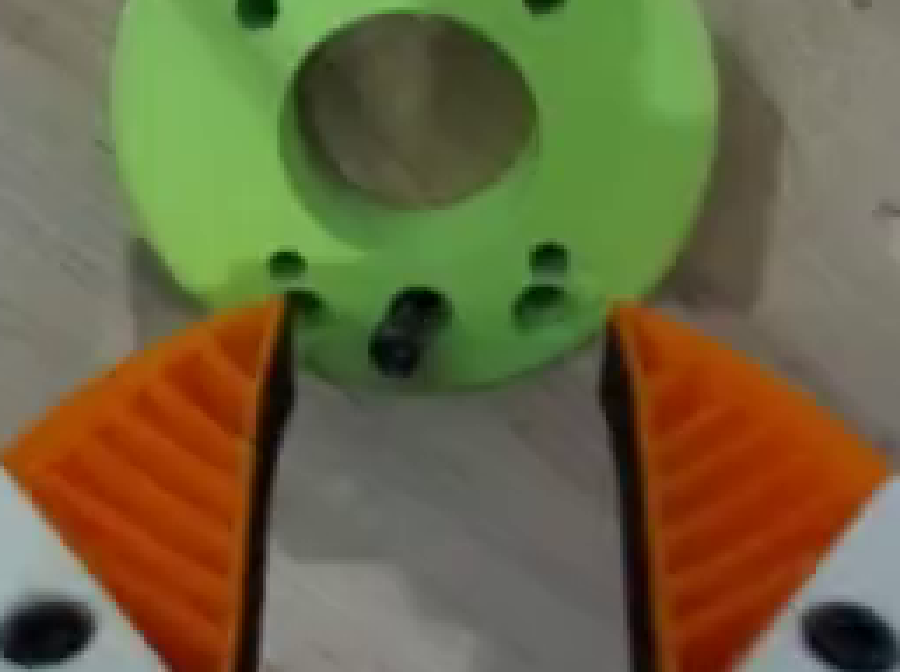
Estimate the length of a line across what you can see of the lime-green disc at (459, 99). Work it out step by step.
Physical span ~ 8.6 cm
Endpoints: (113, 99), (712, 99)
Span in the image = 712 - 113 = 599 px
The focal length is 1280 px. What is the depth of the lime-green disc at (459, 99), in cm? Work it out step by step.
Distance = focal length * physical span / span in the image = 1280 * 8.6 / 599 = 18.4 cm
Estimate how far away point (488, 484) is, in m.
0.236
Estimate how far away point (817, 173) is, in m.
0.204
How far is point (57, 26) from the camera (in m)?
0.201
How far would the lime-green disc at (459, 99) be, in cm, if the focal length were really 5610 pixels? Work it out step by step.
Distance = focal length * physical span / span in the image = 5610 * 8.6 / 599 = 80.5 cm
